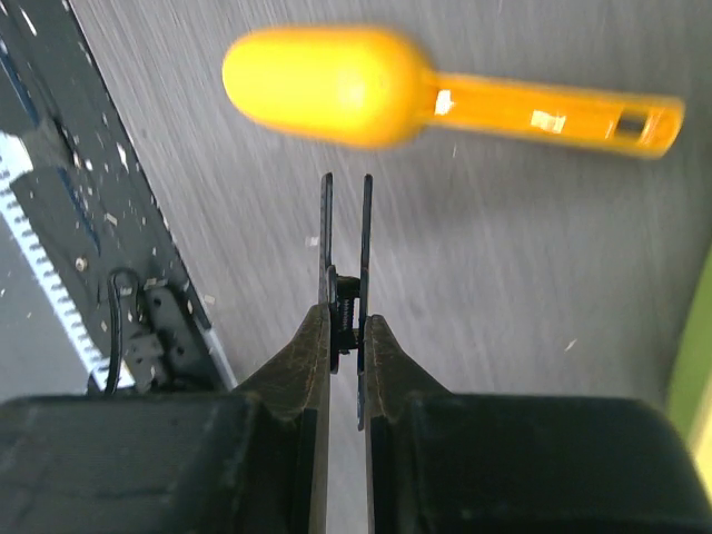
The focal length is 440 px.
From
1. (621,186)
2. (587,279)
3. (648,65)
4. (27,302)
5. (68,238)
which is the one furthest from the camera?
(27,302)

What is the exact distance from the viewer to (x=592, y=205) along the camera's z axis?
0.236m

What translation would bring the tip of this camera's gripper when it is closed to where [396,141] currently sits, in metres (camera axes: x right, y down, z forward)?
(0.023, -0.082, 0.074)

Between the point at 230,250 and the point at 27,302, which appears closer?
the point at 230,250

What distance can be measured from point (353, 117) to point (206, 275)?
16.0 centimetres

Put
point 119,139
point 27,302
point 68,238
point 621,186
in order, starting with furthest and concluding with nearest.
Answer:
point 27,302
point 68,238
point 119,139
point 621,186

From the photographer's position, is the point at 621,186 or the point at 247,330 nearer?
the point at 621,186

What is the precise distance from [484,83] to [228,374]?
0.263 meters

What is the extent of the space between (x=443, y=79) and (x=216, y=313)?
0.215 meters

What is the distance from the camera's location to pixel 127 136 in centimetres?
28.0

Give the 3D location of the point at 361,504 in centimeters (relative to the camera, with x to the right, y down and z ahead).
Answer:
(0.3, 19.2, 34.9)

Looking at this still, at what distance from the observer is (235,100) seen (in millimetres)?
250

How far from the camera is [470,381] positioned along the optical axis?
289mm

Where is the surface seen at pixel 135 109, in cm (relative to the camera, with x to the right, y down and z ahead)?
(-14.0, -9.9, 27.2)

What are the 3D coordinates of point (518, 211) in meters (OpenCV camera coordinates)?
(0.091, -0.031, 0.245)

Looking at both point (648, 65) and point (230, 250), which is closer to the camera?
point (648, 65)

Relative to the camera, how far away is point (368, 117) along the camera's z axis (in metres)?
0.208

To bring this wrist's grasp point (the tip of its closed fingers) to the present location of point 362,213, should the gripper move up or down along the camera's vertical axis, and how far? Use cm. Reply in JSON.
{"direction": "up", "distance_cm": 5.0}

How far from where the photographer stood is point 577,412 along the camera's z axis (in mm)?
34

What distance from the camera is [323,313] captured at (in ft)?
0.454

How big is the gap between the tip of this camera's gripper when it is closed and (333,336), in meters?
0.011

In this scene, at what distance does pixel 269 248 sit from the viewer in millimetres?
286

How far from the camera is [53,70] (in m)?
0.274

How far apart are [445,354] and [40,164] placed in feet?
0.997

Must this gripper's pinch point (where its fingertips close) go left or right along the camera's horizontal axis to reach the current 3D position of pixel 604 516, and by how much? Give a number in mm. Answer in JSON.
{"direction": "right", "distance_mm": 20}

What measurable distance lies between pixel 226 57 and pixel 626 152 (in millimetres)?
222

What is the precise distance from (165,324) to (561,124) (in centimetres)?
28.6
